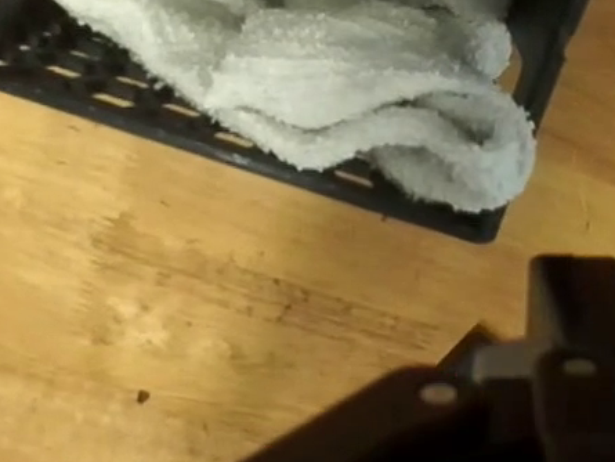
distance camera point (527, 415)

roughly 4.8 inches

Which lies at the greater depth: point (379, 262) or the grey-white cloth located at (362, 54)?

point (379, 262)

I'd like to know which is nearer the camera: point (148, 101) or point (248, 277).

point (148, 101)

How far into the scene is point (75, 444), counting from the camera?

roughly 17.1 inches

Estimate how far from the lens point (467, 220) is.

roughly 9.7 inches

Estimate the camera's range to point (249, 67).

roughly 9.0 inches

